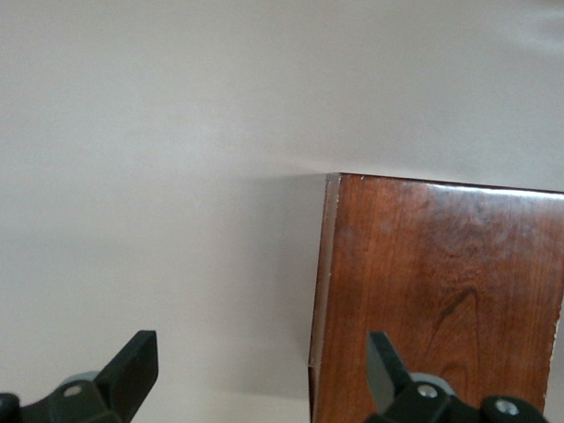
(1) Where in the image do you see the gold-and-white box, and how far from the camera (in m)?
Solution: This photo doesn't show any gold-and-white box.
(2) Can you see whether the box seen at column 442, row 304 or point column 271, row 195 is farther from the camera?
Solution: Point column 271, row 195 is more distant.
